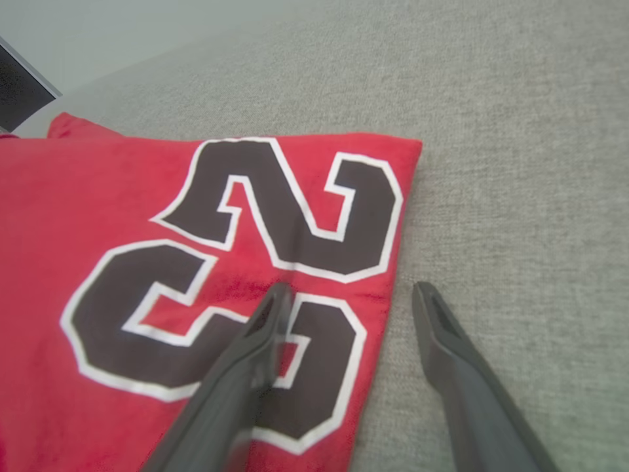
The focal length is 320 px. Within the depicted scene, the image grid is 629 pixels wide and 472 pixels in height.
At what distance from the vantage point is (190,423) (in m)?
0.06

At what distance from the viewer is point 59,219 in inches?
4.73

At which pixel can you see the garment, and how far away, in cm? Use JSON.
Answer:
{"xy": [143, 275], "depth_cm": 9.9}

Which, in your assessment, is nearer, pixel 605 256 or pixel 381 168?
pixel 605 256

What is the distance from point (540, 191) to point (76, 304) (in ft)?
0.45

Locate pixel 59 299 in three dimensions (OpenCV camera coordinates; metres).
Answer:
(-0.075, 0.019, 0.099)

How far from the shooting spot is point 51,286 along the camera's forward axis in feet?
0.34

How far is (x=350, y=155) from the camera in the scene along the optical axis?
0.352 ft

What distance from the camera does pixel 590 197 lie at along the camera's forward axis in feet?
0.27

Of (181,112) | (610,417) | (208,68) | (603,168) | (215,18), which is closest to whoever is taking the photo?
(610,417)

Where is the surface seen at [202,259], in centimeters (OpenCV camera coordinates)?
(-3.5, 0.7, 10.4)

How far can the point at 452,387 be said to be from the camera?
6.7 cm

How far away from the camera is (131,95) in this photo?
1.008ft

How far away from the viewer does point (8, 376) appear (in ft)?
0.30

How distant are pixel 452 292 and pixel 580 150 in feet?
0.20

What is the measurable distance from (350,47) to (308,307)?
153 mm

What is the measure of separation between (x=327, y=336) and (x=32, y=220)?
0.375ft

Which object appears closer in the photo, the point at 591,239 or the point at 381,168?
the point at 591,239
